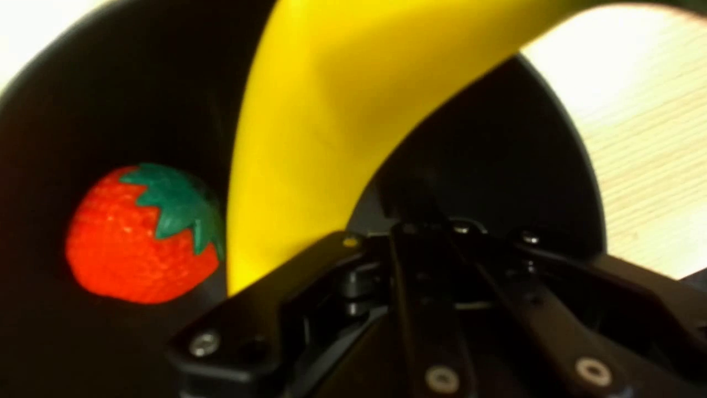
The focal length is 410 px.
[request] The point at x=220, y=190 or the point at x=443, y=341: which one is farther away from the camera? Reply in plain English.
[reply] Looking at the point at x=220, y=190 and the point at x=443, y=341, the one further back is the point at x=220, y=190.
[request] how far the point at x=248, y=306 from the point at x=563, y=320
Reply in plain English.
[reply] The point at x=563, y=320 lies at a distance from the point at x=248, y=306 of about 6.7 centimetres.
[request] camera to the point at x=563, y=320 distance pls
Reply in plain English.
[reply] The estimated depth of the point at x=563, y=320 from the camera is 8.0 centimetres.
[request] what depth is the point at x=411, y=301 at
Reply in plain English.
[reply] Measured from the camera, the point at x=411, y=301 is 8.7 centimetres away.
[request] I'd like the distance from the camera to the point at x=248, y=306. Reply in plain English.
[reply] The distance from the camera to the point at x=248, y=306 is 9.3 centimetres.
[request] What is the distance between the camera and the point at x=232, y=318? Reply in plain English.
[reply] Seen from the camera, the point at x=232, y=318 lies at a depth of 8.9 centimetres.
